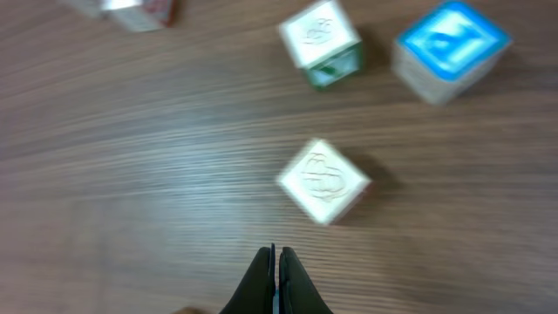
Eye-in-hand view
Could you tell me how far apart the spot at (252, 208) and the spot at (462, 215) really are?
~11.1 centimeters.
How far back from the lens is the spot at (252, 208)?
~17.3 centimeters.
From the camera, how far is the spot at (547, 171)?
~12.7 centimeters.
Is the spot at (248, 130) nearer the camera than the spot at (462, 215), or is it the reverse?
The spot at (462, 215).
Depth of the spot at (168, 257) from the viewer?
~18.7 centimeters.
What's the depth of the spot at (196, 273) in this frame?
~17.9 centimeters.
